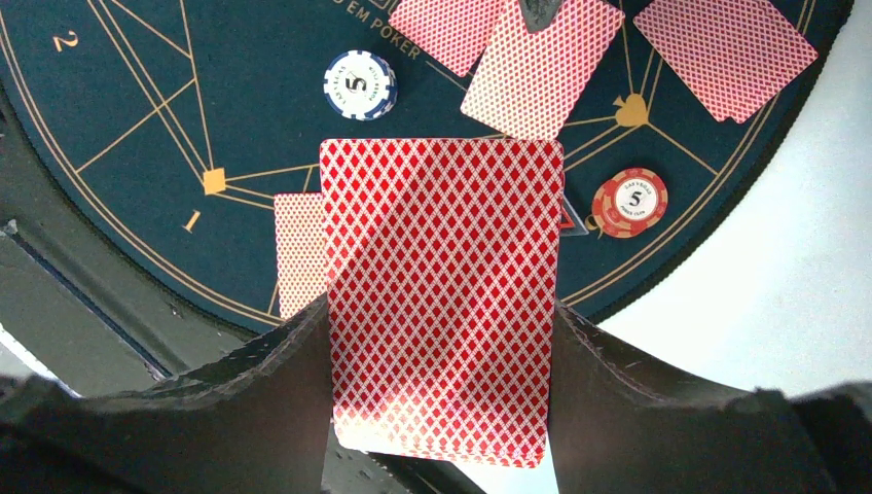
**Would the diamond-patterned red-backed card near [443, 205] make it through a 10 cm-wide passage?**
yes

